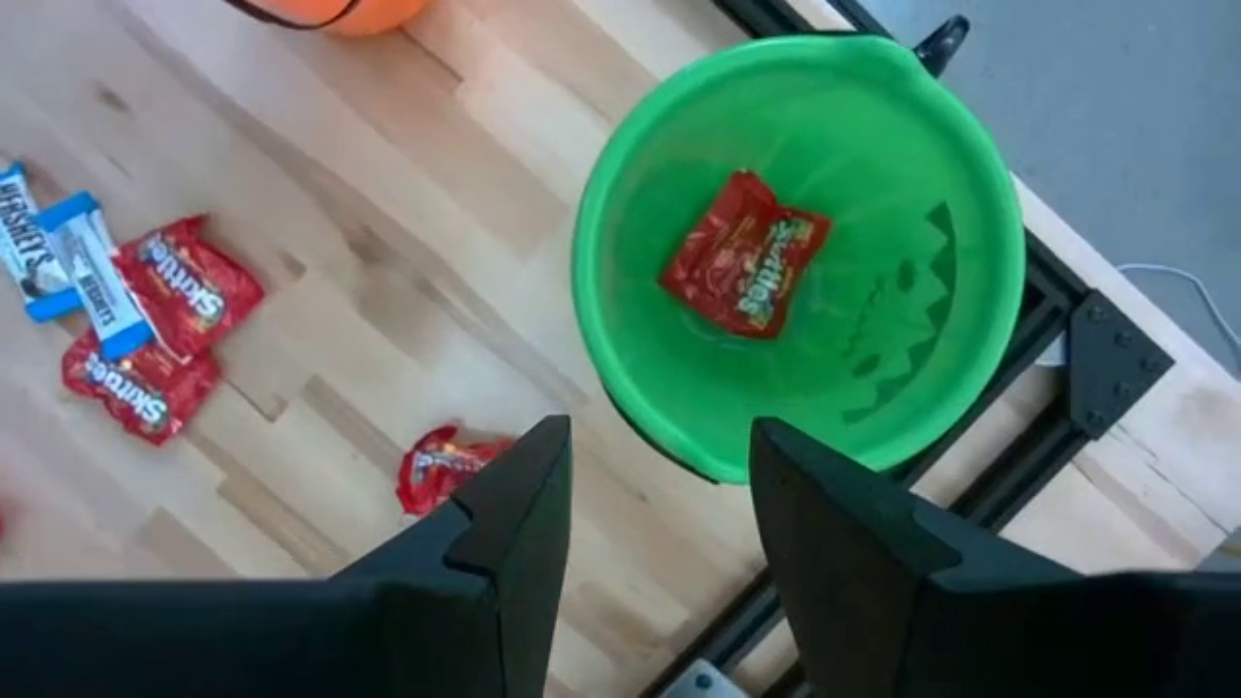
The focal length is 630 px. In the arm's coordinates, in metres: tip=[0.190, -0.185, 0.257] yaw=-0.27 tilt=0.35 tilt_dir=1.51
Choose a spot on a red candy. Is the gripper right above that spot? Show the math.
Red candy: at (733, 270)
Going straight down, the gripper lands at: (671, 375)
Gap right in the image ≈ 0.035 m
Gap up in the image ≈ 0.055 m
Image right, in the arm's axes = (cos(yaw), sin(yaw)) = (cos(-0.27), sin(-0.27)) = (0.964, -0.267)
Image up, in the arm's axes = (-sin(yaw), cos(yaw)) = (0.267, 0.964)
Move = gap right × image right + gap up × image up = 0.035 × (0.964, -0.267) + 0.055 × (0.267, 0.964) = (0.048, 0.044) m
Target = tip + move = (0.190, -0.185) + (0.048, 0.044) = (0.238, -0.141) m
Length of the move = √(0.048² + 0.044²) = 0.065 m
Lined up (within 0.02 m)? 0.065 ≥ 0.02, so no
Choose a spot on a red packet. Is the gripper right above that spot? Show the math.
Red packet: at (196, 289)
Going straight down, the gripper lands at: (671, 375)
Gap right in the image ≈ -0.272 m
Gap up in the image ≈ 0.045 m
Image right, in the arm's axes = (cos(yaw), sin(yaw)) = (cos(-0.27), sin(-0.27)) = (0.964, -0.267)
Image up, in the arm's axes = (-sin(yaw), cos(yaw)) = (0.267, 0.964)
Move = gap right × image right + gap up × image up = -0.272 × (0.964, -0.267) + 0.045 × (0.267, 0.964) = (-0.250, 0.116) m
Target = tip + move = (0.190, -0.185) + (-0.250, 0.116) = (-0.060, -0.069) m
Length of the move = √((-0.250)² + 0.116²) = 0.276 m
Lined up (within 0.02 m)? 0.276 ≥ 0.02, so no
